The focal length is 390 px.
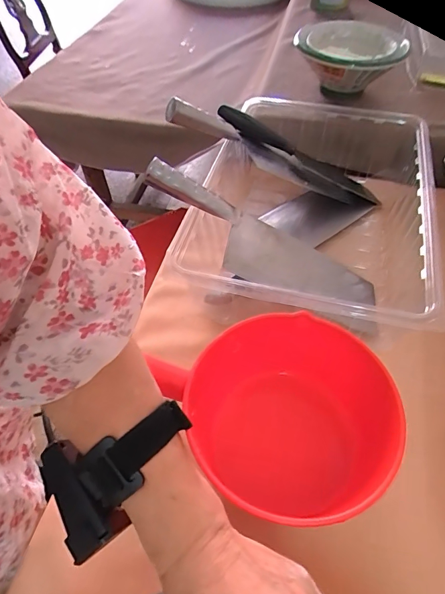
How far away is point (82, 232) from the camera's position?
257mm

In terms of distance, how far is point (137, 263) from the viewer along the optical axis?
24.4 cm

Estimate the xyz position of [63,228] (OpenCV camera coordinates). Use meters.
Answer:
(-0.090, -0.039, 0.219)

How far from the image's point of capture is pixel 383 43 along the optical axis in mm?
683

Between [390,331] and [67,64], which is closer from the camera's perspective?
[390,331]

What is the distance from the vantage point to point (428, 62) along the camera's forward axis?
0.695 m

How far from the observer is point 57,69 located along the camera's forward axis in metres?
1.008

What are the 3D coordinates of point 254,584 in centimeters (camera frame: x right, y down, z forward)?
(1.8, 15.9, 21.5)

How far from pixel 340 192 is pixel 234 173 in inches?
6.53

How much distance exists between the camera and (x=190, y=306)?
49.6cm

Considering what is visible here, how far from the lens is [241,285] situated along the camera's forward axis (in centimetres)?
38.5

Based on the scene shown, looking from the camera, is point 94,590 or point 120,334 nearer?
point 120,334

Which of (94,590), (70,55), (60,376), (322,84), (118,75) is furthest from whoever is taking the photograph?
(70,55)

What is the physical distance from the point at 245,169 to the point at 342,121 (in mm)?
173

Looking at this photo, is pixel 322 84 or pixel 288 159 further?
pixel 322 84

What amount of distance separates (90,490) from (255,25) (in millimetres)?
1208

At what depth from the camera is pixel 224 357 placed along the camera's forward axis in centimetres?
38.6

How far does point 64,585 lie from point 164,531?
0.176 m

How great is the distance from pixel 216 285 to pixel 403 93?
23.47 inches

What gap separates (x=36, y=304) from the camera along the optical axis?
209mm

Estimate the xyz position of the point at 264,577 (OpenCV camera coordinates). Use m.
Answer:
(0.024, 0.159, 0.220)

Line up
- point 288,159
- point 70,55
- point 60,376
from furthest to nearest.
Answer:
point 70,55
point 288,159
point 60,376

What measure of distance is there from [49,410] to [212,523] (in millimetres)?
120
